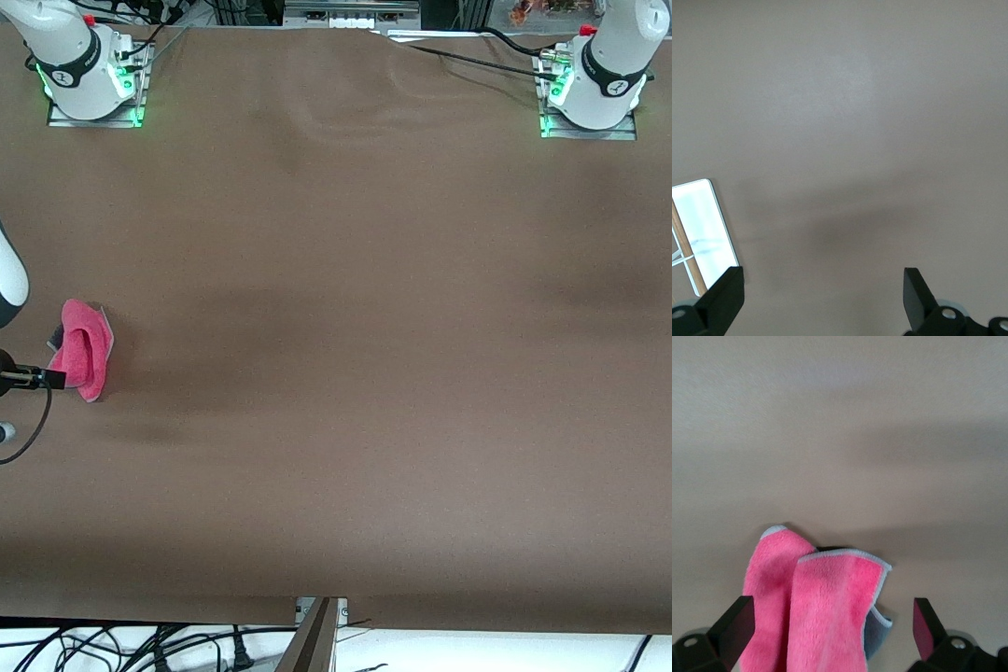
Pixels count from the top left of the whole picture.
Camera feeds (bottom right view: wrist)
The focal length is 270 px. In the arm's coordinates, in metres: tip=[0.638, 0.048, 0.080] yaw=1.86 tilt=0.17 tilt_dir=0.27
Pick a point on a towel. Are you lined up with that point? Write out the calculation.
Towel: at (815, 606)
Where the gripper would land: (841, 549)
Gap right in the picture ≈ -0.020 m
Gap up in the picture ≈ -0.033 m
Picture right, in the arm's axes = (cos(yaw), sin(yaw)) = (cos(1.86), sin(1.86)) = (-0.285, 0.958)
Picture up, in the arm's axes = (-sin(yaw), cos(yaw)) = (-0.958, -0.285)
Move = gap right × picture right + gap up × picture up = -0.020 × (-0.285, 0.958) + (-0.033) × (-0.958, -0.285) = (0.037, -0.010) m
Target = tip + move = (0.638, 0.048) + (0.037, -0.010) = (0.675, 0.038) m
Distance to move = √(0.037² + (-0.010)²) = 0.038 m
Lined up (within 0.02 m)? 0.038 ≥ 0.02, so no
